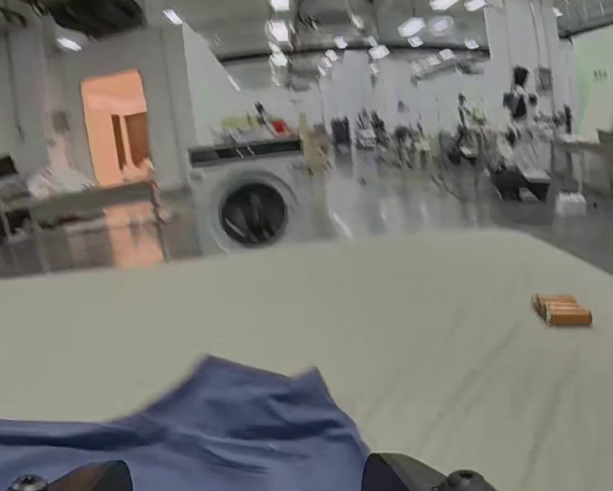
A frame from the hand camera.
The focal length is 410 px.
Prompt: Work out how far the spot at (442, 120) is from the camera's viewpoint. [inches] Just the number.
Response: 320.2

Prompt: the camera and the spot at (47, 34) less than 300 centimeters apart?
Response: no

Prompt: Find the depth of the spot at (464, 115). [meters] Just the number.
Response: 8.034

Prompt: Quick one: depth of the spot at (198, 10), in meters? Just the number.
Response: 7.915

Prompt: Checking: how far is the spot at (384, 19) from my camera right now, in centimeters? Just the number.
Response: 822.2

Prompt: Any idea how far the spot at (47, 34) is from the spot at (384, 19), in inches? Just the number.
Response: 268.8

